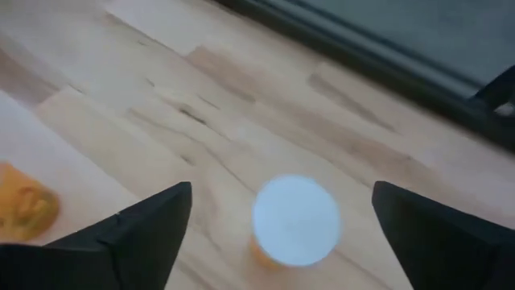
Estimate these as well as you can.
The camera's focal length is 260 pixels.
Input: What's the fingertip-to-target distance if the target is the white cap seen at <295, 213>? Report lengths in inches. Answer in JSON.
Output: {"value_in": 1.0}
